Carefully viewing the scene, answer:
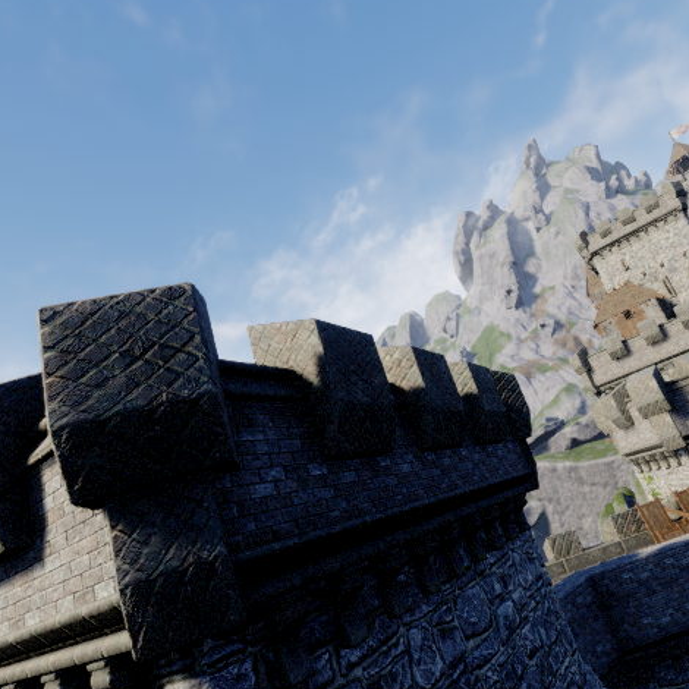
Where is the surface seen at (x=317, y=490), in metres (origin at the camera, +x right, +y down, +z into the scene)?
(-0.31, 1.76, 5.52)

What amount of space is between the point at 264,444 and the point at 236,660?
208 cm

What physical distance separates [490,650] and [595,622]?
32.2ft

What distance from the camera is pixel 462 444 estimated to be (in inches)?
365

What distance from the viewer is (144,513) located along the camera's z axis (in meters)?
4.19

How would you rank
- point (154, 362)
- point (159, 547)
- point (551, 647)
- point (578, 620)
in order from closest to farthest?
point (159, 547) → point (154, 362) → point (551, 647) → point (578, 620)

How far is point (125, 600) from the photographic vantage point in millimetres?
3929

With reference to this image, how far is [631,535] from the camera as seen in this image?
19.1 meters

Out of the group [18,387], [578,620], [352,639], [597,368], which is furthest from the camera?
[597,368]

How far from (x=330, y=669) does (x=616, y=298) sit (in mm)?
55323

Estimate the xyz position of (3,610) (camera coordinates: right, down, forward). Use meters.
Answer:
(-3.85, 3.06, 5.50)

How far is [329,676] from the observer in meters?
4.98

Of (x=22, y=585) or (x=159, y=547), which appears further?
(x=22, y=585)

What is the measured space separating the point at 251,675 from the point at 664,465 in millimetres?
24408

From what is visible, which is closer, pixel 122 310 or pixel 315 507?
pixel 122 310

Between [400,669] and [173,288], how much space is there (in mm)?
5450

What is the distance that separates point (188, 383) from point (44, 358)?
1.22m

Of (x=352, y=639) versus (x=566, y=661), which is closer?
(x=352, y=639)

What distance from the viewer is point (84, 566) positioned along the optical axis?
4.58 metres

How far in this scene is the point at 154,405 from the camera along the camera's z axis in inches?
168

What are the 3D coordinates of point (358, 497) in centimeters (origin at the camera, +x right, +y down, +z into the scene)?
(20, 203, 602)

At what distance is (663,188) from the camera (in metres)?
49.9

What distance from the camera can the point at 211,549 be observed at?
13.5 feet
